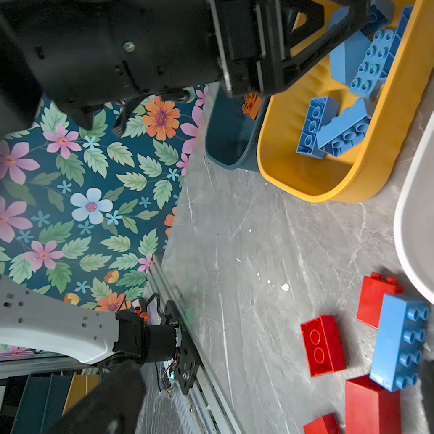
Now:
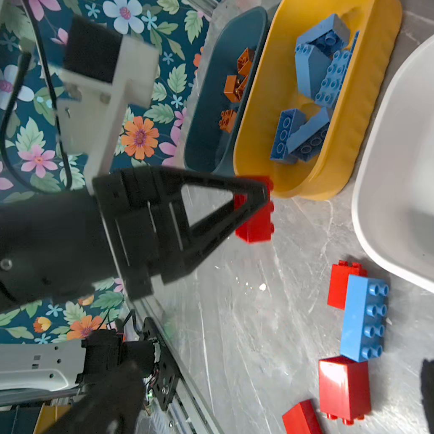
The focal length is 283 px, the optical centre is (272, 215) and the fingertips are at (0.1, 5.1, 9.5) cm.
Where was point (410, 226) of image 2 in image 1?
out of view
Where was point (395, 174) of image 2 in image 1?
out of view
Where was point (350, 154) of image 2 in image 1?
[390, 154]
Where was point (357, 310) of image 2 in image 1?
[392, 335]
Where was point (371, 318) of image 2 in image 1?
[409, 345]
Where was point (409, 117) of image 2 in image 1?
out of view
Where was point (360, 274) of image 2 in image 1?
[396, 293]
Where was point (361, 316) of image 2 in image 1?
[397, 342]
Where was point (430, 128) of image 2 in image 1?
out of view
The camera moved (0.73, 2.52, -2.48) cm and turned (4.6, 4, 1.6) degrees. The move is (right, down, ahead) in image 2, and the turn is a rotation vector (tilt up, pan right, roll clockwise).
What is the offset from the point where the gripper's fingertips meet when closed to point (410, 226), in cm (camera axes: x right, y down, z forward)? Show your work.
Same point in image 1: out of view, so can't triangulate
Depth by eye ≈ 24.1 cm
Right of the camera = (x - centre x) · depth / focal length = (410 - 272) · 24.1 / 283 = 11.8 cm
Down from the camera = (y - centre y) · depth / focal length = (226 - 215) · 24.1 / 283 = 0.9 cm
Offset = (right, down, depth) - fingertips = (11.8, 0.9, 24.1) - (0.1, 5.1, 9.5) = (11.7, -4.2, 14.6) cm
Between the fingers? no
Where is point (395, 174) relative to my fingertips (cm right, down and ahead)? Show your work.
Same point in image 1: out of view, so can't triangulate
Depth by eye ≈ 23.3 cm
Right of the camera ≈ 10.1 cm
Down from the camera ≈ -3.2 cm
Offset = (right, down, depth) - fingertips = (10.1, -3.2, 23.3) - (0.1, 5.1, 9.5) = (10.0, -8.3, 13.8) cm
Between the fingers? no
